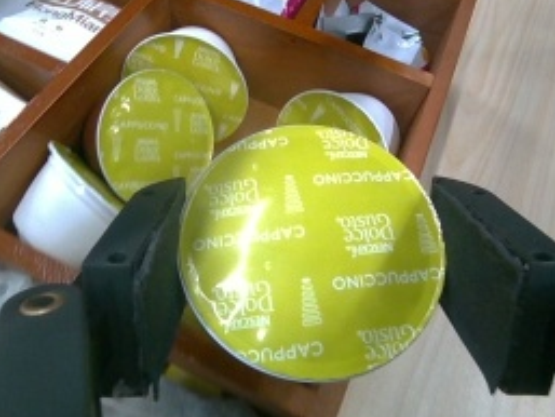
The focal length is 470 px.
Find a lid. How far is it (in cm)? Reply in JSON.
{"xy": [312, 249], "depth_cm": 8.0}
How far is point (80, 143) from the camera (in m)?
0.18
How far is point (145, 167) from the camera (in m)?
0.17
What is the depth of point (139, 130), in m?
0.17
